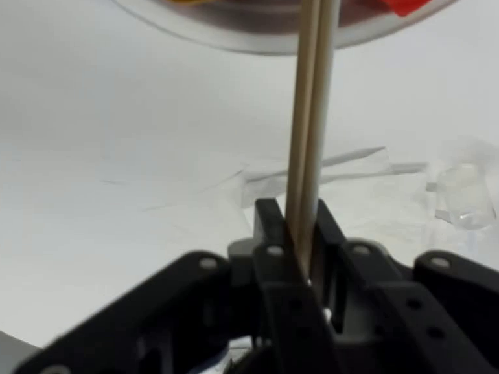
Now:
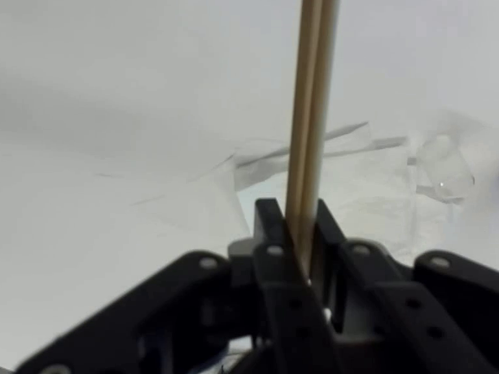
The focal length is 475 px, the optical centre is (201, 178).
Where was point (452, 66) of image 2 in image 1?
[479, 96]
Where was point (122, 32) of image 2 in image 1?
[125, 48]
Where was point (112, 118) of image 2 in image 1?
[118, 129]
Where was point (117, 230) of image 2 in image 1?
[126, 232]
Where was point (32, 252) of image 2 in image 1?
[45, 246]
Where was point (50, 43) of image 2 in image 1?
[54, 56]
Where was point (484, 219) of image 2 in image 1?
out of view
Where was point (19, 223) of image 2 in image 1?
[31, 220]
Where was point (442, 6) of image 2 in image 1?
[470, 34]
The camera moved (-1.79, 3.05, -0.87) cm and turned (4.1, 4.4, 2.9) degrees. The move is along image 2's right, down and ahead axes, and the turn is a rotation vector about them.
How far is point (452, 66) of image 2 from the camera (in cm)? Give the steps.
In image 1: (479, 96)
Lens distortion: small
With the camera's turn undone = (479, 96) rotated by (-4.1, -4.4, -2.9) degrees = (426, 121)
Disparity in y = 121 - 66 = 55 px
Pixels from centre = 121 - 178 = -57 px
Depth = (focal length · move down - pixels from centre · move ahead) / disparity = (475 · 3.05 - (-57) · (-0.87)) / 55 = (1448.75 - 49.59) / 55 = 1399.16 / 55 = 25.4 cm
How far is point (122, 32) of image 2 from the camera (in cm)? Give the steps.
In image 1: (125, 48)
Lens distortion: small
With the camera's turn undone = (125, 48) rotated by (-4.1, -4.4, -2.9) degrees = (83, 87)
Disparity in y = 87 - 32 = 55 px
Pixels from centre = 87 - 178 = -91 px
Depth = (focal length · move down - pixels from centre · move ahead) / disparity = (475 · 3.05 - (-91) · (-0.87)) / 55 = (1448.75 - 79.17) / 55 = 1369.58 / 55 = 24.9 cm
